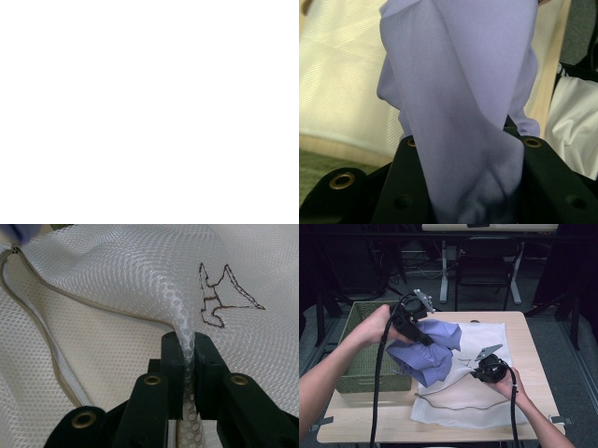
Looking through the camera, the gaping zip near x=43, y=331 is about 8 inches away.
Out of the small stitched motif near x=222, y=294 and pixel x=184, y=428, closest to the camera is pixel x=184, y=428.
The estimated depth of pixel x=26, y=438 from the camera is 7 inches.
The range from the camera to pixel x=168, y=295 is 5 inches.
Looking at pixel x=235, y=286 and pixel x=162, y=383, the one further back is pixel x=235, y=286.
